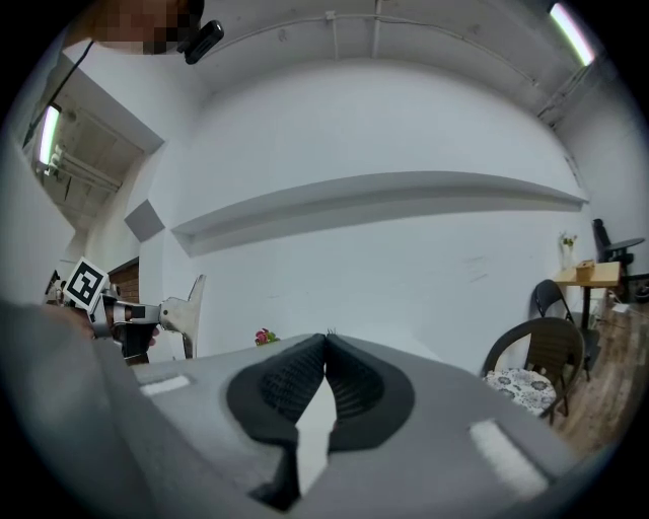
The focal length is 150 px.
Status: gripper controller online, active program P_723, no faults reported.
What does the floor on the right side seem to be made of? Wood or wood-look planks
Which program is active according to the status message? P_723
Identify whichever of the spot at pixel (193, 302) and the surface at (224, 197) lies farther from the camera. The surface at (224, 197)
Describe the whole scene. A wide fisheye view shows a room with white walls and bright tube lights, with dark gripper fingers at the bottom centre. On the left is another device carrying a black and white square marker. On the right are chairs and a small table with flowers by it.
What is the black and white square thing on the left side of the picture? A printed fiducial marker
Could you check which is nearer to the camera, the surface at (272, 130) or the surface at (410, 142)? The surface at (410, 142)
